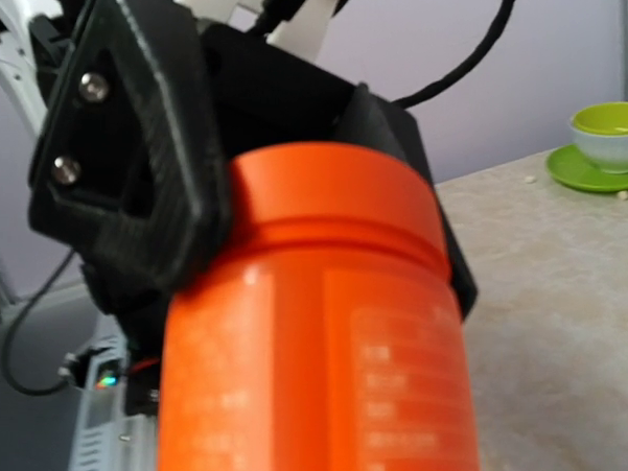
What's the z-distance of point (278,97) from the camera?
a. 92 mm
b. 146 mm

b.

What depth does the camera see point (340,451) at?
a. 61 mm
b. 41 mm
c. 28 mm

a.

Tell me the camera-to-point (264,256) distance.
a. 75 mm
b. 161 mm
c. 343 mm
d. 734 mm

a.

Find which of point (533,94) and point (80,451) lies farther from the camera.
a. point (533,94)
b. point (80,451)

a.

